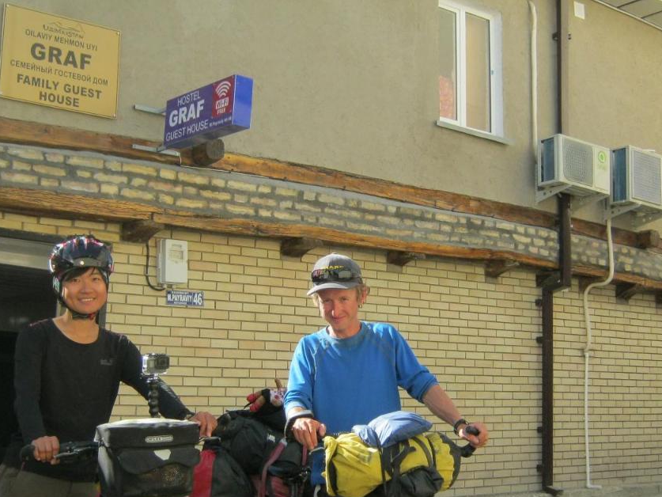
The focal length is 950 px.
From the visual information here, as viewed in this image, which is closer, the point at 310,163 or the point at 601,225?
the point at 310,163

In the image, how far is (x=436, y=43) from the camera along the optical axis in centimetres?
910

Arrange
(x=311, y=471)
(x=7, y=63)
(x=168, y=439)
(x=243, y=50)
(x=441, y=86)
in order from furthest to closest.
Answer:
(x=441, y=86) → (x=243, y=50) → (x=7, y=63) → (x=311, y=471) → (x=168, y=439)

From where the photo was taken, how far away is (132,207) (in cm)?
663

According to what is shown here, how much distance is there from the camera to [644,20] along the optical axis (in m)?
11.4

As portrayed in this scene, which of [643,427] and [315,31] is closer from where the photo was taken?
[315,31]

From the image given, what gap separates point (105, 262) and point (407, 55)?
5.75m

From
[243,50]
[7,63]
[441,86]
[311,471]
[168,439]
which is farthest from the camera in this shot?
[441,86]

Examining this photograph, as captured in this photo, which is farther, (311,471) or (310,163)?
(310,163)

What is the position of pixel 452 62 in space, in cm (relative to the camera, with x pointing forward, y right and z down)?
(958, 120, -185)

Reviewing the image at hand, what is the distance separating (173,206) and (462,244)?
9.93 feet

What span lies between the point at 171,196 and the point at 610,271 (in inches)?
206

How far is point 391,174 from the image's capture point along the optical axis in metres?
8.54

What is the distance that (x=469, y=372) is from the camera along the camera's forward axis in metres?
9.03

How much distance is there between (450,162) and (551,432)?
290 centimetres

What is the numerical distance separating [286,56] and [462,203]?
2.26m

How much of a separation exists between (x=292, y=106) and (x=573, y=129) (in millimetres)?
3763

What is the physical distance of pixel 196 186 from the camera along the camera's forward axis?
23.1 ft

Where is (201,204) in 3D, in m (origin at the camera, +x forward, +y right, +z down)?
(7.03, -0.96, -0.32)

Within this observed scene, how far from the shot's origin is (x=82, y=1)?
22.3 feet

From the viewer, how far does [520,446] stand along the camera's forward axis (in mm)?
9406

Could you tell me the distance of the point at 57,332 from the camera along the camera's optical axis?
359cm

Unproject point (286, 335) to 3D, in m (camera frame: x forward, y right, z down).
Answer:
(7.73, -0.36, 0.71)
